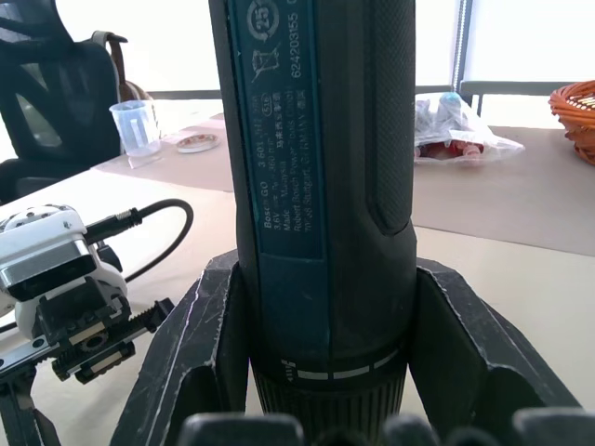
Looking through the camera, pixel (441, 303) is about 0.069 m away.
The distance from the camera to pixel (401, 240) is 0.068 m.
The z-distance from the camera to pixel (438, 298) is 0.070 m.
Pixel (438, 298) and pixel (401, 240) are 0.014 m apart.
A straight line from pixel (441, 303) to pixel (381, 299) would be 0.011 m long.
